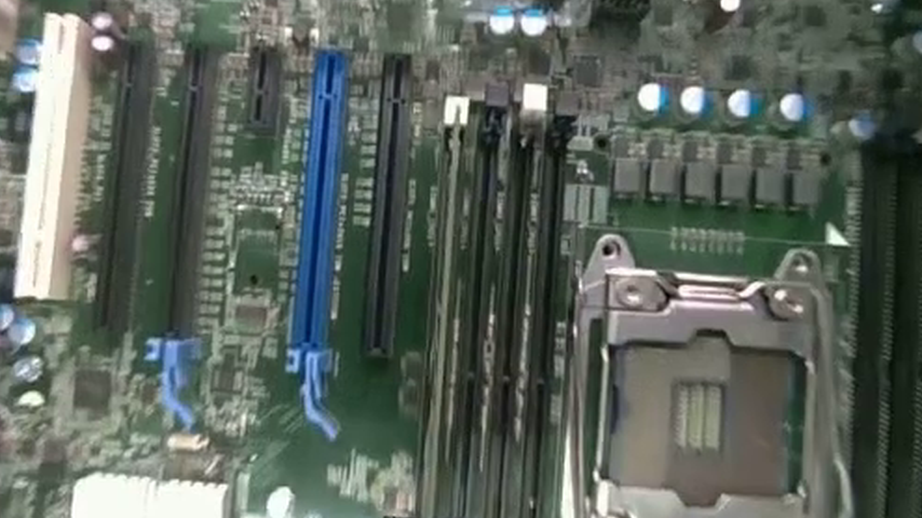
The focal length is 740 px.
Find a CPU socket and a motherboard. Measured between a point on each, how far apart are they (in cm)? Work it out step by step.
CPU socket: at (701, 459), depth ≈ 21.1 cm
Motherboard: at (464, 224), depth ≈ 22.1 cm
Offset in the image plane ≈ 9.6 cm
Depth offset = 22.1 − 21.1 = 1.0 cm
Distance = √(offset in the image plane² + depth offset²) = √(9.6² + 1.0²) = 9.7 cm
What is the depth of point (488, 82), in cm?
22.2
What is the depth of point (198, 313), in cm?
22.4
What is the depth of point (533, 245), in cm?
21.9
